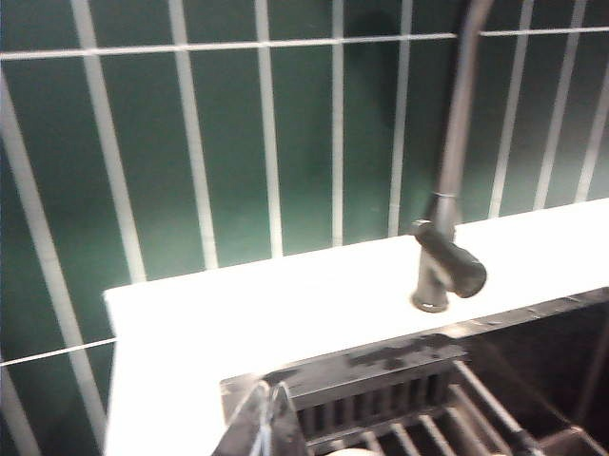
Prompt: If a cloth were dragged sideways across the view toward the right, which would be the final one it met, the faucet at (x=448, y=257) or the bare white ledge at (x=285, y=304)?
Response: The faucet

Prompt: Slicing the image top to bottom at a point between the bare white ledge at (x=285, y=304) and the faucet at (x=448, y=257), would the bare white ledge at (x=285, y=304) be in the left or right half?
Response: Left

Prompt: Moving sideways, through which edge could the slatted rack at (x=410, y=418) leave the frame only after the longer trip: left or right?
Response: Left

